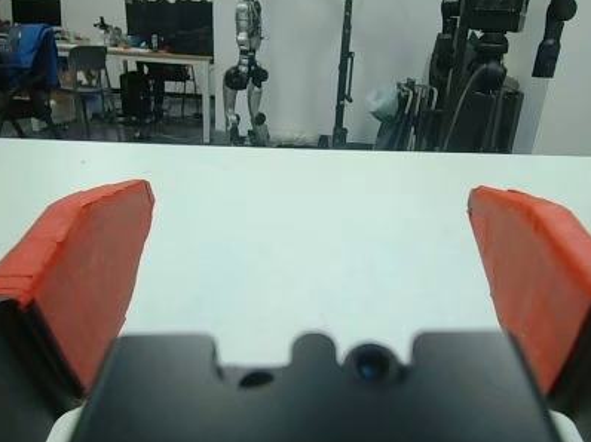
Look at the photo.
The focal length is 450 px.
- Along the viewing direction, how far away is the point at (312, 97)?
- 282.3 centimetres.
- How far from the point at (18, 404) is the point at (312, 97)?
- 286.6 centimetres.
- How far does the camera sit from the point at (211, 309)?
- 26.6 centimetres.
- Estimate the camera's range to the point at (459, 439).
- 4.6 centimetres.
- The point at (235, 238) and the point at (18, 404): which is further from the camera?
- The point at (235, 238).
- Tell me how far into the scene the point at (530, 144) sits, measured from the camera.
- 216.0 centimetres.
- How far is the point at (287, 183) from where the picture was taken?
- 50.9 centimetres.
